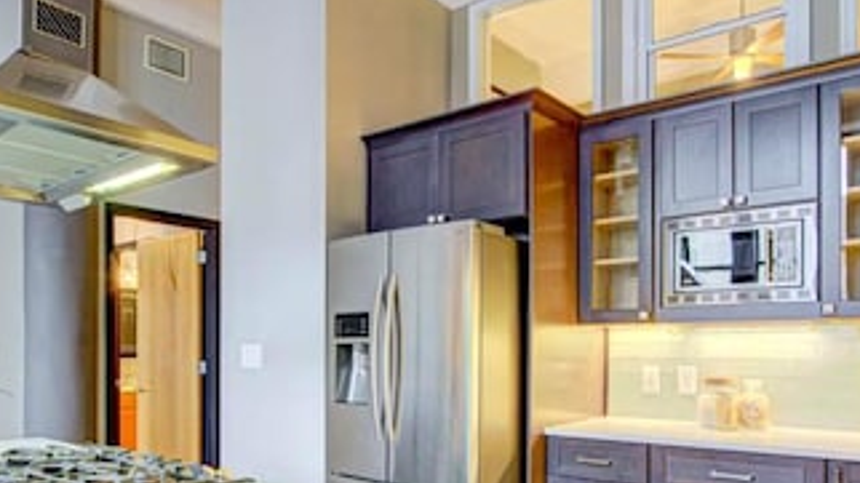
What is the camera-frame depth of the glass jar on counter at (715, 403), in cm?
316.2
